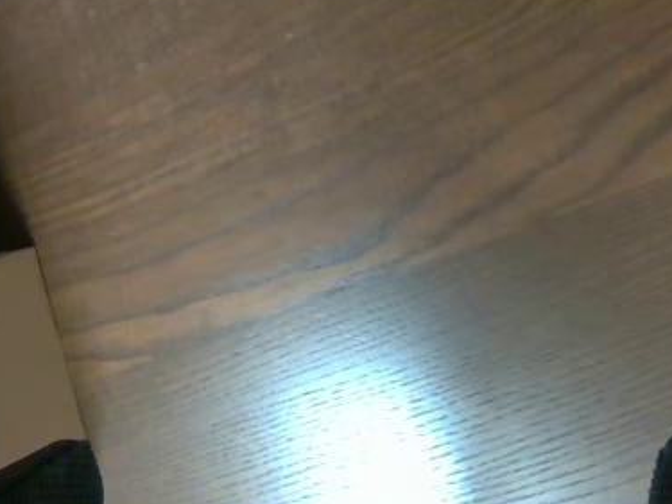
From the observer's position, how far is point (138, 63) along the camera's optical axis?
0.281m

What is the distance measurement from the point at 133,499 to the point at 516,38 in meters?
0.315

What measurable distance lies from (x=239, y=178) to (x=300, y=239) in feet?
0.136

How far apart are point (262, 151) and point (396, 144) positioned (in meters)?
0.064

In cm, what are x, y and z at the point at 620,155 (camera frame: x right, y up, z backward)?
(13.1, 4.5, -26.0)

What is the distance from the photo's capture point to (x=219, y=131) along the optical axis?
283mm

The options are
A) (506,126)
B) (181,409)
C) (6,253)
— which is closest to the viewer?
(506,126)

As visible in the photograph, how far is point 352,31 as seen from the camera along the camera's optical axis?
265mm

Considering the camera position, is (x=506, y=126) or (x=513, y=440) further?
(x=513, y=440)

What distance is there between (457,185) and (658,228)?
0.318ft

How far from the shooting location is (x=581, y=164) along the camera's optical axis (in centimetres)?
26.3

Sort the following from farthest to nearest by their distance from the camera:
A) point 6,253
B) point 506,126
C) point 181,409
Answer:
point 181,409 → point 6,253 → point 506,126

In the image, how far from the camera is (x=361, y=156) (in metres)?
0.276

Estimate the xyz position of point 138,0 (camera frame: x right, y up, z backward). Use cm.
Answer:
(-9.0, 11.5, -27.5)

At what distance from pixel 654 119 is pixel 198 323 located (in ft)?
0.792

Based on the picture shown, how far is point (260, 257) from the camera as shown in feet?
0.960

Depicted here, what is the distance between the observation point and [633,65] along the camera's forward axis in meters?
0.252

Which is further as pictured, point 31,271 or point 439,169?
point 31,271

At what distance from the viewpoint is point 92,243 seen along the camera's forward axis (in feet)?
0.992

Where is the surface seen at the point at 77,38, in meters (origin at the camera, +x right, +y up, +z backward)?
(-0.121, 0.100, -0.283)

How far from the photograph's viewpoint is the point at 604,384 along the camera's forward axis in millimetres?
283

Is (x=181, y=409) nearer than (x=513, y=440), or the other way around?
(x=513, y=440)

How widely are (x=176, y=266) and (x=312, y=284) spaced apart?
0.070 meters
